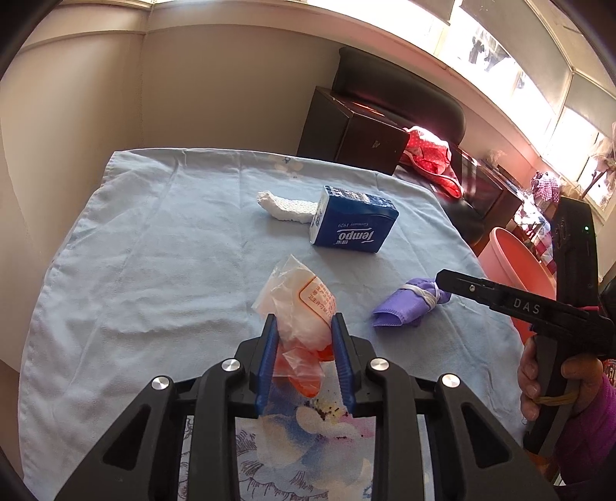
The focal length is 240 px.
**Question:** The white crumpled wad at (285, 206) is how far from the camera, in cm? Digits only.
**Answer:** 23.6

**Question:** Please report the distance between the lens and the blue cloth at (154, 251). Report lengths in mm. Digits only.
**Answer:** 174

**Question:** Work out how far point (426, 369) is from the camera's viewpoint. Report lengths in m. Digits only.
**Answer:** 0.163

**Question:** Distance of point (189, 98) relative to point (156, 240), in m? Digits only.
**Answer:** 1.190

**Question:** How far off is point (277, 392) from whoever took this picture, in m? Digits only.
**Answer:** 0.129

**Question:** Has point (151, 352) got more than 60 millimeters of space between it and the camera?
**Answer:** yes

